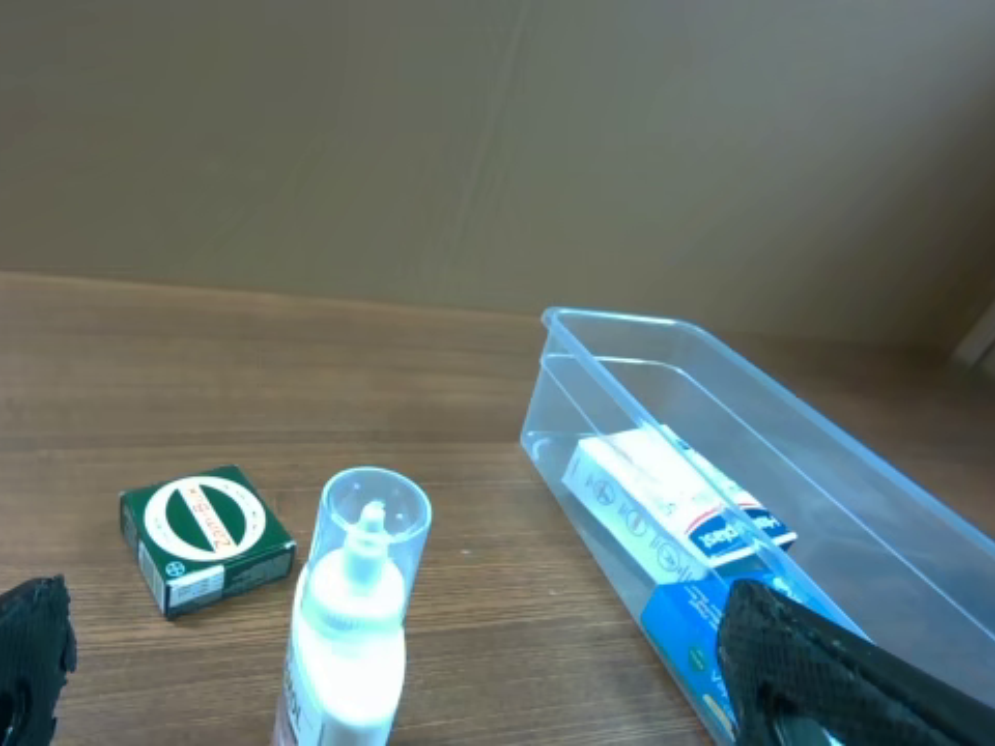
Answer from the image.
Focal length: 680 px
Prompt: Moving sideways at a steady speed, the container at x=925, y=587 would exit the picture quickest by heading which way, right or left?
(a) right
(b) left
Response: a

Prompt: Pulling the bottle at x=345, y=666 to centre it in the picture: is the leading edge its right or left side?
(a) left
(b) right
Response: b

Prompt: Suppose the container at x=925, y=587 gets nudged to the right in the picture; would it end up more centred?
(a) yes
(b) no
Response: b

